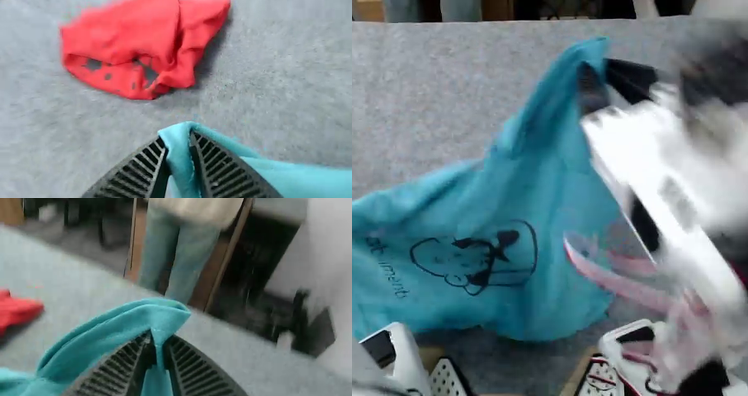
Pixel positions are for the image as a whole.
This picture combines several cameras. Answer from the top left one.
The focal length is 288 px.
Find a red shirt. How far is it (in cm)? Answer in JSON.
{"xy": [143, 42], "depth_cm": 32.7}
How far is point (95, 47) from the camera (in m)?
0.35
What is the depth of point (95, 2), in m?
0.42
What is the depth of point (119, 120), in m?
0.34
